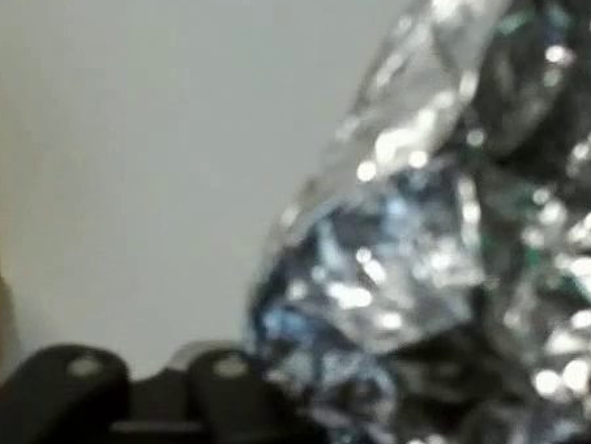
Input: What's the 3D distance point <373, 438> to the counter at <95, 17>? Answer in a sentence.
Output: That's roughly 16.4 cm.
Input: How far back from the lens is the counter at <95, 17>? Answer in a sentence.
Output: That's 24.0 cm.
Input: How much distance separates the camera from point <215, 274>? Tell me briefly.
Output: Maybe 26.2 cm.
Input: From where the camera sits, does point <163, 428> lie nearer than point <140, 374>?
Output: Yep.
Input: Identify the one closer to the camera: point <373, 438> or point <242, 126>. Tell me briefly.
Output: point <373, 438>
